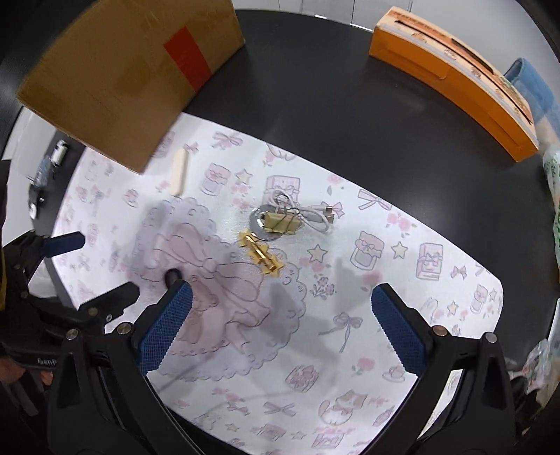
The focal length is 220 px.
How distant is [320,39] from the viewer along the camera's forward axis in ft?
0.884

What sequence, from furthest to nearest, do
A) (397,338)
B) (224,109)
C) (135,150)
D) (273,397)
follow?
(224,109) → (135,150) → (273,397) → (397,338)

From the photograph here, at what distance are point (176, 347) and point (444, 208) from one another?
0.372m

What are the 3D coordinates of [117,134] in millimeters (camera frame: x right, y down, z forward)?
(-193, -104, 185)

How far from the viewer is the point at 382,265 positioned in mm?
206

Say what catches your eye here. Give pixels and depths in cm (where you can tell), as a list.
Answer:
- orange box (455,76)
- ring (172,277)
- gold hinge (261,254): 21.6 cm

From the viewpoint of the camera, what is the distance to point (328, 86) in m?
0.248

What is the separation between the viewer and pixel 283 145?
239 millimetres

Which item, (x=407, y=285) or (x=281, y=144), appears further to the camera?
(x=281, y=144)

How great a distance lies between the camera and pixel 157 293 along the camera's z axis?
0.228 metres

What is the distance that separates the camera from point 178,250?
23.3cm

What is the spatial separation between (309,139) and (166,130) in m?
0.201

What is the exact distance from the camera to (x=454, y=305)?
0.186m

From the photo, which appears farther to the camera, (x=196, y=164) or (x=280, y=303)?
(x=196, y=164)

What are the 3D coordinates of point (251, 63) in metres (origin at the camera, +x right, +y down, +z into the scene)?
(-0.046, -0.248, 0.270)

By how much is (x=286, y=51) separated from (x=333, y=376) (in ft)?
1.503

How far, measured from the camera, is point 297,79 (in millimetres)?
255

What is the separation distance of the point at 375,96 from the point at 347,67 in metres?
0.069
